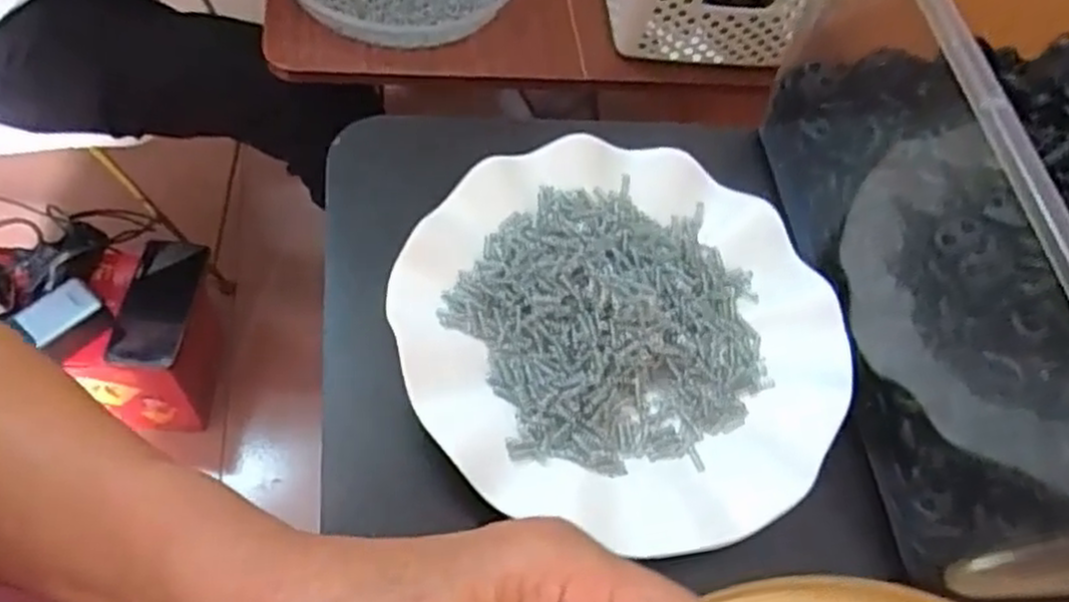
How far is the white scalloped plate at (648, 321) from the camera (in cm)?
31.9
